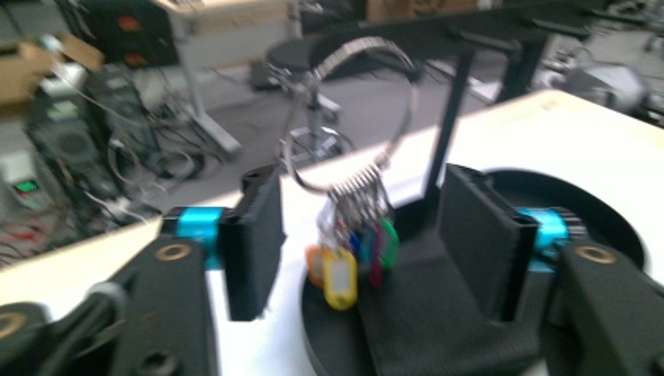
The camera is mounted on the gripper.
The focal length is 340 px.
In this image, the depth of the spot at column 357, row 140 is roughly 1.65 m.
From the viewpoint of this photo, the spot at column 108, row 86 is 1.31 m away.
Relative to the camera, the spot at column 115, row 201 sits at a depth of 1.26 m.
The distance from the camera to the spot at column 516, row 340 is 0.20 m.
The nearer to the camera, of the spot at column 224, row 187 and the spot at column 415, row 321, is the spot at column 415, row 321.
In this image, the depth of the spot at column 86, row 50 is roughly 1.99 m.
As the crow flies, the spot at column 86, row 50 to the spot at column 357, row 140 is 1.71 m.
